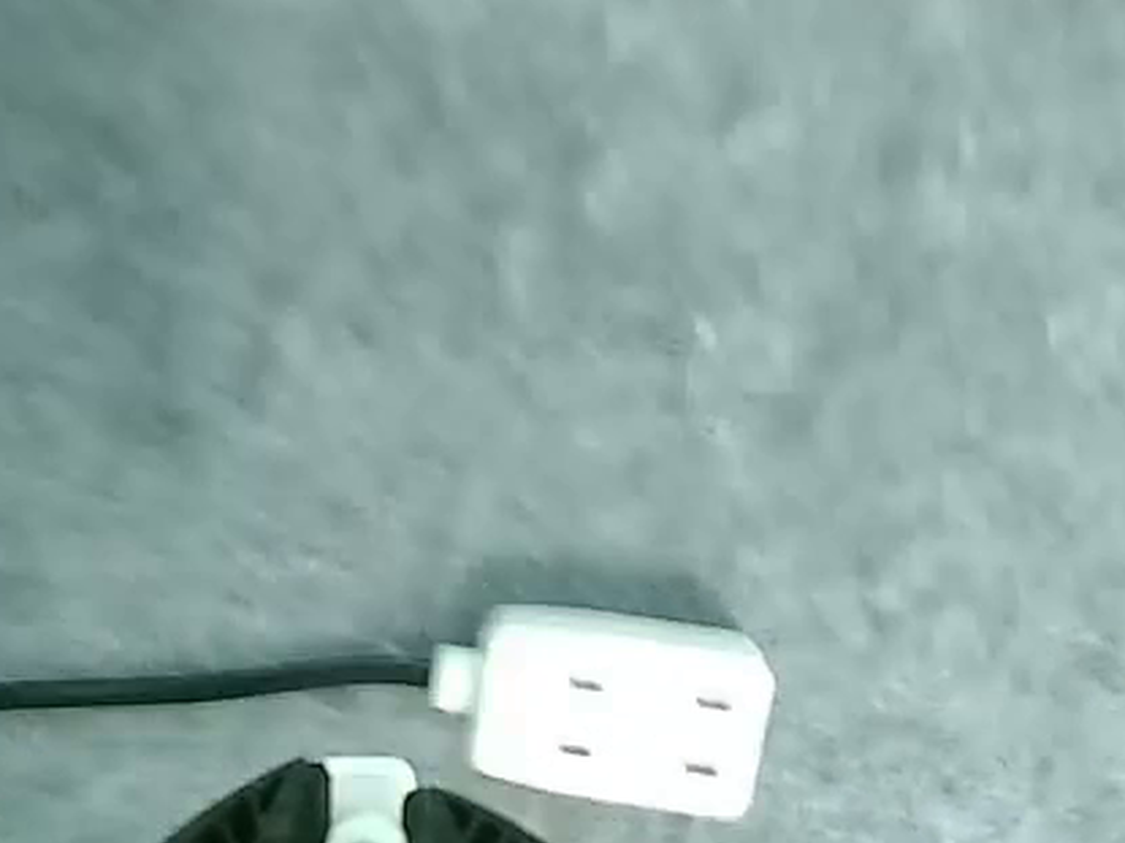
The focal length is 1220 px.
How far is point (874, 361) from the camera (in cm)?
21.7
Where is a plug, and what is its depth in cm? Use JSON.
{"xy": [597, 706], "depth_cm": 21.3}
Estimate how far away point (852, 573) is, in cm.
22.4
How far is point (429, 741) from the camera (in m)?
0.232
